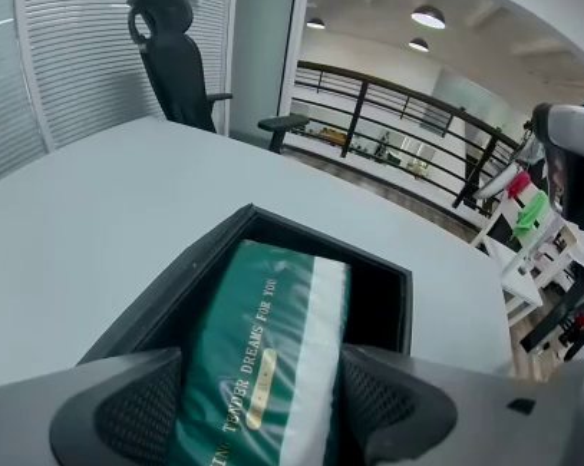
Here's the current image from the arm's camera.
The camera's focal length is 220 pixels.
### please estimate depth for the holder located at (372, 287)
0.143 metres

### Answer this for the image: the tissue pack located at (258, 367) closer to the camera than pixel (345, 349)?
Yes

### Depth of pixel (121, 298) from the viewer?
0.165 metres

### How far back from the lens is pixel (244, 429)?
0.064 metres

